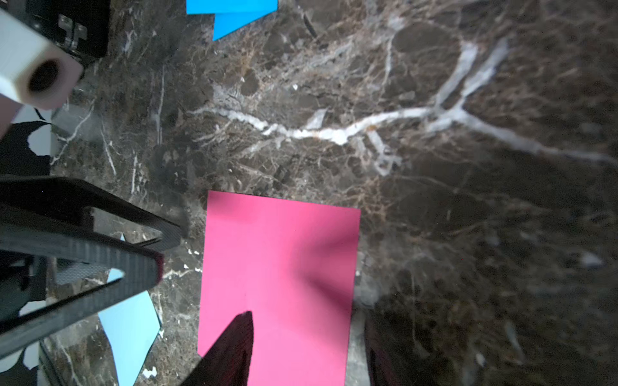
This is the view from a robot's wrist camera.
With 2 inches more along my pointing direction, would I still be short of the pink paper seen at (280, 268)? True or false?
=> false
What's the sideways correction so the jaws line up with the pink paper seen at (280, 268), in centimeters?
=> Probably 1.6 centimeters to the left.
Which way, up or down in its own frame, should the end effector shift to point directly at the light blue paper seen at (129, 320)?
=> In the gripper's frame, pointing straight at the light blue paper seen at (129, 320) requires the gripper to move down.
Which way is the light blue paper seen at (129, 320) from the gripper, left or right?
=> It's left for the light blue paper seen at (129, 320).
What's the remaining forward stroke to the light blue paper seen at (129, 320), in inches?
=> Around 3.5 inches to go.
